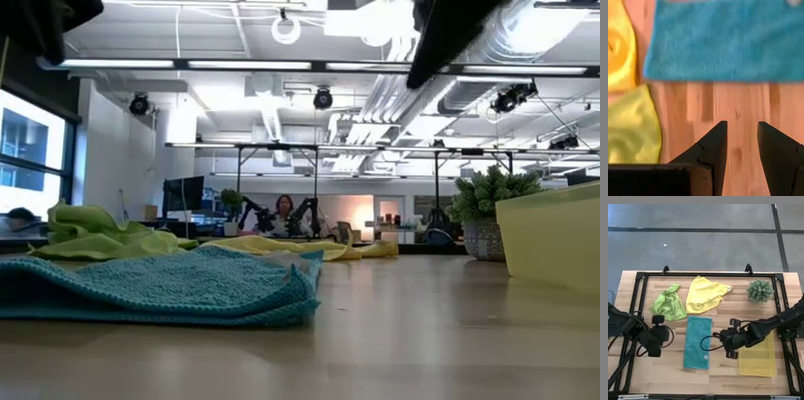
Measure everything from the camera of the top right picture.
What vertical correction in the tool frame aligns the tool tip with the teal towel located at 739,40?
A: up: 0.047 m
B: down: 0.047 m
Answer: A
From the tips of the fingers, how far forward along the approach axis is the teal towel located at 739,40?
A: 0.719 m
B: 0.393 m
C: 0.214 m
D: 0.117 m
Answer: C
